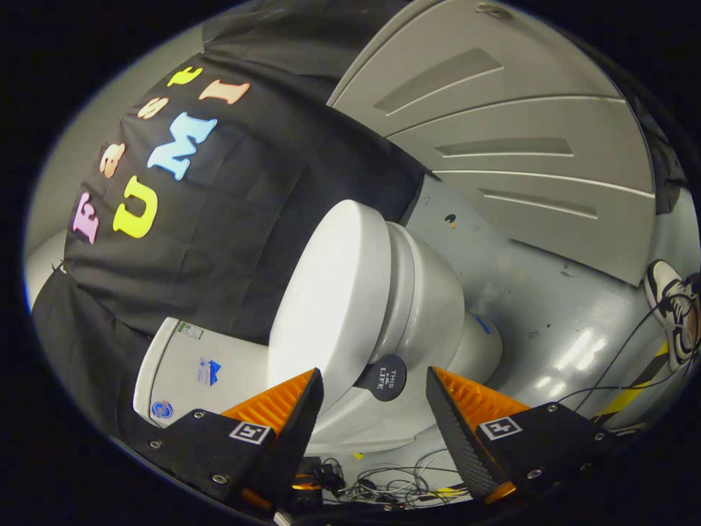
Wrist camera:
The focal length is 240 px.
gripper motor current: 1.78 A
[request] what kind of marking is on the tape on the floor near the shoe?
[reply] it has yellow and black sections, like hazard tape.
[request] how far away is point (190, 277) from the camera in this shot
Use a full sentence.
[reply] Relative to the camera, point (190, 277) sits at a depth of 94.9cm.
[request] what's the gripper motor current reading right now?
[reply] the gripper motor current is 1.78 A.
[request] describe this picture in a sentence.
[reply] a fisheye view from a gripper with orange and black fingers reaching toward a closed white toilet in front of a black cloth backdrop.
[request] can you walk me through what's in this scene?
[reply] a white toilet with its lid closed sits on a shiny grey floor, with the two orange and black gripper fingers in front of it. behind it hangs black cloth with colourful letters on it, and a large grey panel with recessed strips stands to the side. there's also a tangle of cables at the bottom and a shoe at the right edge.
